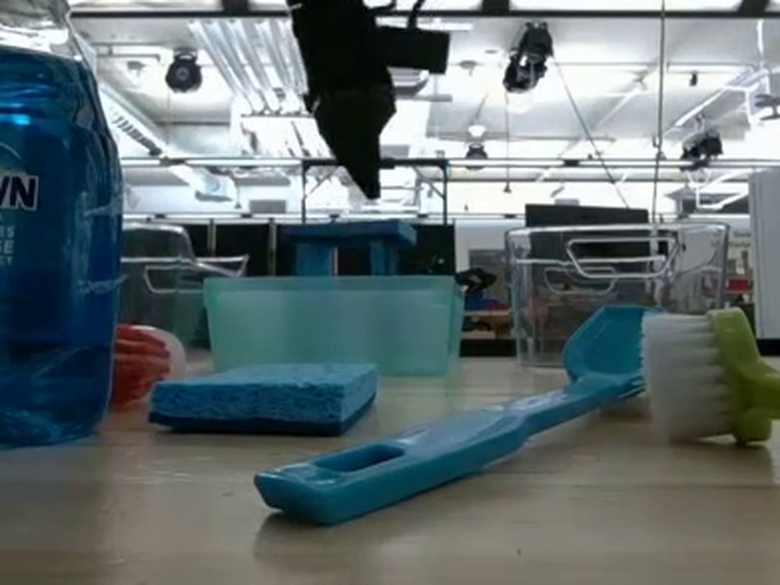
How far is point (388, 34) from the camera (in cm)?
47.6
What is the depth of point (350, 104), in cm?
42.1
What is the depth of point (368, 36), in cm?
47.1
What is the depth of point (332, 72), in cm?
47.7
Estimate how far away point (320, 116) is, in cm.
42.2
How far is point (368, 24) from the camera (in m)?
0.47
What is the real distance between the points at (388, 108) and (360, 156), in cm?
8.8
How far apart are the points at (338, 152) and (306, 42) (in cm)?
8.3
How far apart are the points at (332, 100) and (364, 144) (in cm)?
8.9
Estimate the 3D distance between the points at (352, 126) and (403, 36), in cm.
9.7
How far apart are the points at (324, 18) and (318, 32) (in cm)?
1.1
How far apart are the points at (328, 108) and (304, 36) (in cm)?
8.7
